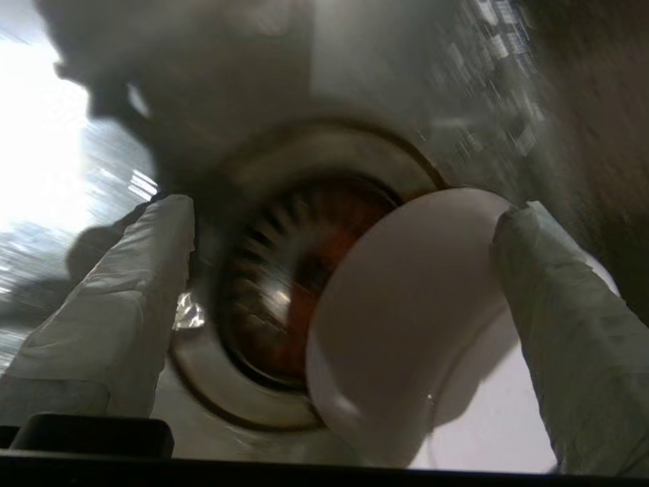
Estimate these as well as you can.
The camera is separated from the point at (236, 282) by 150mm.
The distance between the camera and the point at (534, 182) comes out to 195mm.
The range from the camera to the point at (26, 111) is 107mm.
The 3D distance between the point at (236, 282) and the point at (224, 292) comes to 6mm.
